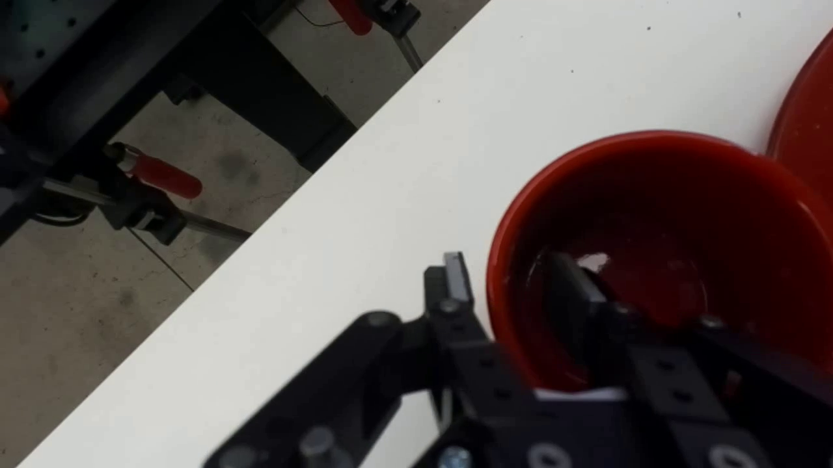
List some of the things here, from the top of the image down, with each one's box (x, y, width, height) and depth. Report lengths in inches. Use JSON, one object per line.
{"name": "black metal table", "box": [0, 0, 355, 178], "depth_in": 10.8}
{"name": "red plate", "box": [767, 31, 66, 176], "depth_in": 7.0}
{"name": "red handled clamp", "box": [104, 142, 98, 57], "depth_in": 15.6}

